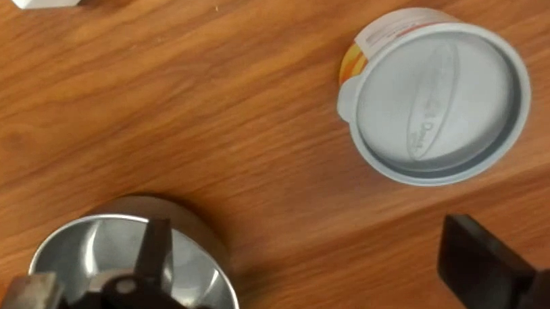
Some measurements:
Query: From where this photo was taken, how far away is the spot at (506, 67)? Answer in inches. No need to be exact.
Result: 8 in
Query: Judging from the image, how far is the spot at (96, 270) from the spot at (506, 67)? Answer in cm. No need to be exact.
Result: 26 cm
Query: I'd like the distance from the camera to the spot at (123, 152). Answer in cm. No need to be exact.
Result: 29 cm
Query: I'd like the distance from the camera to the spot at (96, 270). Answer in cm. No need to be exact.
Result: 32 cm
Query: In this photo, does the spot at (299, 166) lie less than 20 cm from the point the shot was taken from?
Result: no
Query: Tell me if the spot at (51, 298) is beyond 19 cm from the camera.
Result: no
